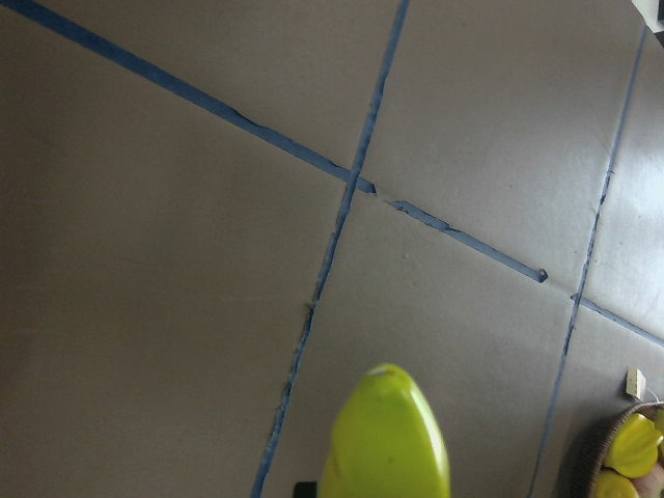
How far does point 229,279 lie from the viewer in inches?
13.40

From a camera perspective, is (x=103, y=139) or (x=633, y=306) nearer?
(x=103, y=139)

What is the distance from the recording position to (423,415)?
122mm

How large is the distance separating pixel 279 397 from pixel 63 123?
0.239 metres

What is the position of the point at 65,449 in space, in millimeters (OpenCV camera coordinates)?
(-160, 119, 289)

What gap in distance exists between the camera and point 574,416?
64.1 centimetres

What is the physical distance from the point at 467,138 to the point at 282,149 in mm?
207

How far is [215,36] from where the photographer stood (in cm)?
31.9

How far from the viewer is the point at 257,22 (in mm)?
336

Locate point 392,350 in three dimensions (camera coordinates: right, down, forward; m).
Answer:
(0.055, 0.090, 0.438)

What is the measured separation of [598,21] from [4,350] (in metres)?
0.692

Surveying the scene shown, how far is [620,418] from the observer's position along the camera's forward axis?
640 millimetres

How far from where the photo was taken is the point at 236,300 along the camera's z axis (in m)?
0.345

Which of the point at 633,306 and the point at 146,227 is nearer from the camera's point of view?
the point at 146,227

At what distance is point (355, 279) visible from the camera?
1.333 feet

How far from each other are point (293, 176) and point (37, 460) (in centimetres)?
24.3

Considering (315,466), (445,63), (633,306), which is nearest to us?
(315,466)

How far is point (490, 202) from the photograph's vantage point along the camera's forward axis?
0.501 m

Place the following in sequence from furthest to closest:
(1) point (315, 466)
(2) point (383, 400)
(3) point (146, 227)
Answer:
(1) point (315, 466) > (3) point (146, 227) > (2) point (383, 400)

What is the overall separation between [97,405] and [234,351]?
0.093m

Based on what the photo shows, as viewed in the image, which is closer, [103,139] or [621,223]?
[103,139]

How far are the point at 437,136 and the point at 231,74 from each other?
205 millimetres

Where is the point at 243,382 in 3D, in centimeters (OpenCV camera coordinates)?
(-6.5, 9.6, 35.4)
